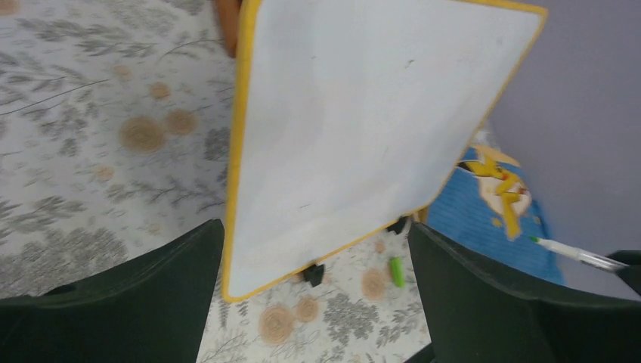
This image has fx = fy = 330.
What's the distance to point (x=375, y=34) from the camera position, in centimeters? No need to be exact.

Point (x=375, y=34) lies at roughly 20 centimeters from the camera.

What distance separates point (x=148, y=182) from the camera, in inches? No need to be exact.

The distance from the camera to point (x=148, y=182) is 12 inches.

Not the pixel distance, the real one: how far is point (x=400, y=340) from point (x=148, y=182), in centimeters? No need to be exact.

The direct distance between point (x=400, y=340) and point (x=148, y=182) works out to 36 centimeters.

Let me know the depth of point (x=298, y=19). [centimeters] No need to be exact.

In this image, the depth of point (x=298, y=19) is roughly 16 centimeters.

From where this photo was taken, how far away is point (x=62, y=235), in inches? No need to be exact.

Relative to the camera, point (x=62, y=235) sits at a depth of 10 inches.

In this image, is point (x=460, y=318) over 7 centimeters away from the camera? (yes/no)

yes

